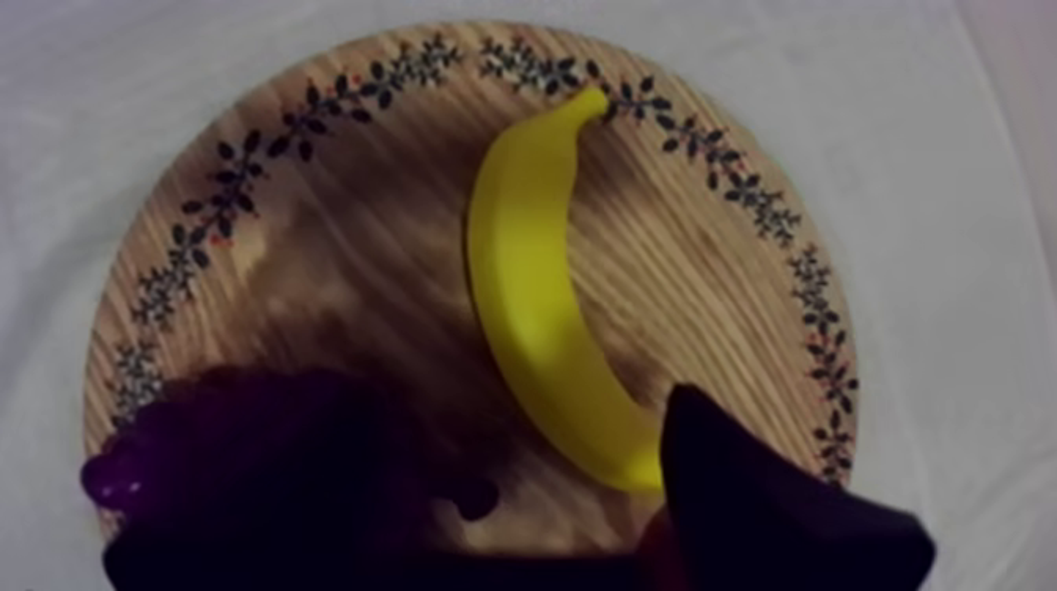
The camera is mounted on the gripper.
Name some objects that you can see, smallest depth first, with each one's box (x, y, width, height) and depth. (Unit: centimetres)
- yellow banana: [467, 88, 195, 402], 18.4 cm
- round wooden plate: [85, 22, 774, 530], 19.6 cm

